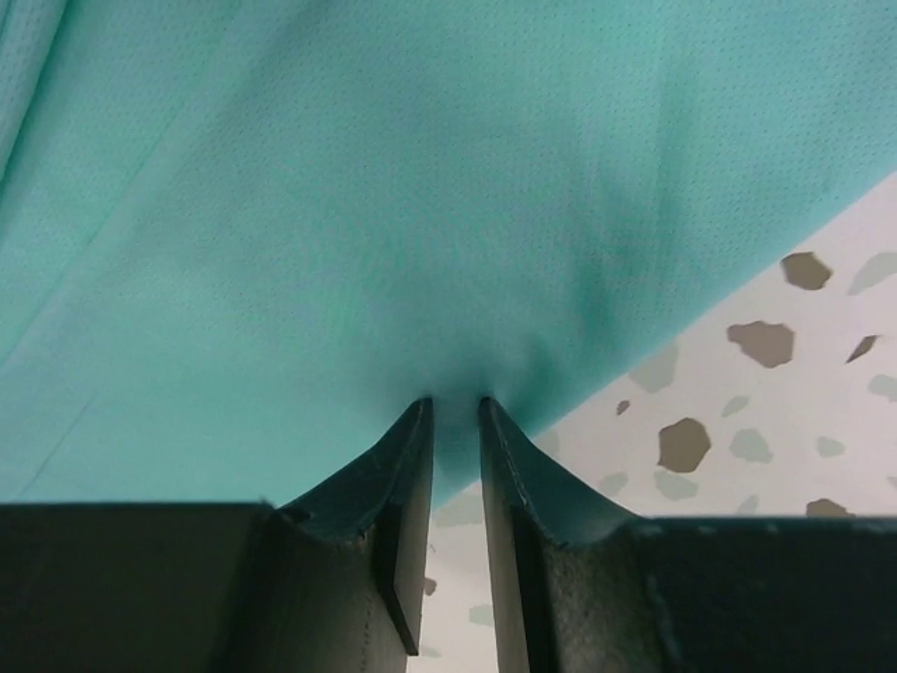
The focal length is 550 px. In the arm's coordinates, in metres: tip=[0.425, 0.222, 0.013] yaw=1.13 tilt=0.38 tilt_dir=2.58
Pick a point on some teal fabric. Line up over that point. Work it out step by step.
Teal fabric: at (290, 218)
Spot straight below the gripper: (454, 411)
Error right in the picture ~ -0.035 m
Error up in the picture ~ 0.054 m
Picture right, in the arm's axes = (cos(yaw), sin(yaw)) = (cos(1.13), sin(1.13)) = (0.427, 0.904)
Picture up, in the arm's axes = (-sin(yaw), cos(yaw)) = (-0.904, 0.427)
Move = error right * picture right + error up * picture up = -0.035 * (0.427, 0.904) + 0.054 * (-0.904, 0.427) = (-0.064, -0.009) m
Goal = tip + move = (0.425, 0.222) + (-0.064, -0.009) = (0.361, 0.213) m
Length of the move = sqrt((-0.064)**2 + (-0.009)**2) = 0.065 m
Lined up already (within 0.02 m)? 0.065 >= 0.02, so no
